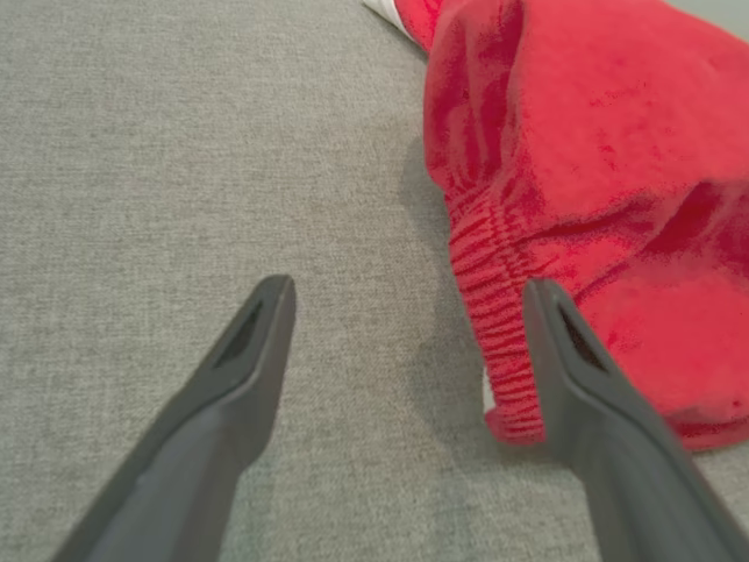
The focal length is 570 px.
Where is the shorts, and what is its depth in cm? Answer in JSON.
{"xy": [686, 204], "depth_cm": 14.8}
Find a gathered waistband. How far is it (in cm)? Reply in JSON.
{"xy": [497, 329], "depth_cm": 13.5}
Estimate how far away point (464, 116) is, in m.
0.172
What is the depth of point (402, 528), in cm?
13.2
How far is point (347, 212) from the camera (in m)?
0.194
